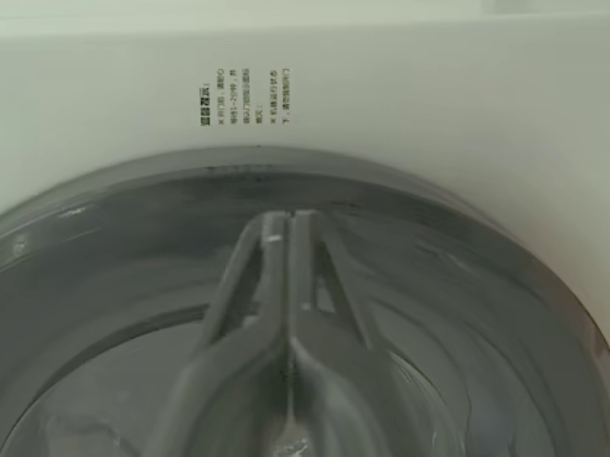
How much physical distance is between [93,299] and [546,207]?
25.7 centimetres

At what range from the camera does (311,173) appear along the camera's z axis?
0.355m

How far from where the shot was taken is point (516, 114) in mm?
391

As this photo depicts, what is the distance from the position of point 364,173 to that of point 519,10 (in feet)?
0.406

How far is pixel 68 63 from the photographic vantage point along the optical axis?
35.1cm

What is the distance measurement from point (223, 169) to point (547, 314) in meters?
0.199

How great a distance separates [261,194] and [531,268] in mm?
156

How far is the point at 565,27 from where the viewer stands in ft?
1.234

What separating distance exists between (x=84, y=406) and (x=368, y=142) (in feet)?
0.759

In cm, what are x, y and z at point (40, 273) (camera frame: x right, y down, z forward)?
(-13.2, 2.2, 36.2)

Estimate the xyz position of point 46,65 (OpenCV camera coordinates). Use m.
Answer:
(-0.126, -0.079, 0.350)

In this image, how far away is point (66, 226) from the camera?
0.353 metres

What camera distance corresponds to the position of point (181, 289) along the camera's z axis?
38.5 cm

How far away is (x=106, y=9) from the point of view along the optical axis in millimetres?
398

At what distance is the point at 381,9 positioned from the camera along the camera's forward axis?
1.287 ft

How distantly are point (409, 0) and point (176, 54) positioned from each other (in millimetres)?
144

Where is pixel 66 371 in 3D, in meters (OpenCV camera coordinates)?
(-0.134, 0.080, 0.407)

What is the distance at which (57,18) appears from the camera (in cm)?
36.6
